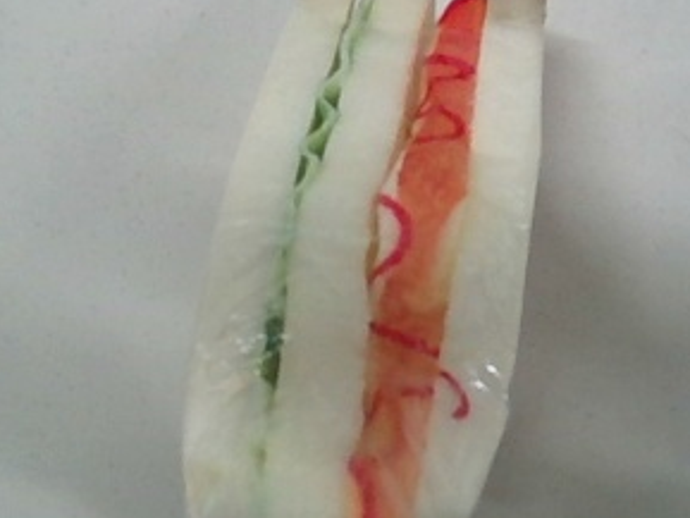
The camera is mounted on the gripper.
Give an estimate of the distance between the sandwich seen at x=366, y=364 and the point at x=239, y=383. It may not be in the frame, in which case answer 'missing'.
0.6 inches.
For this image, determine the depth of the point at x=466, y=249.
5.0 inches.
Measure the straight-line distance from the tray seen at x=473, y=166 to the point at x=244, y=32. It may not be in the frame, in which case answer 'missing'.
missing
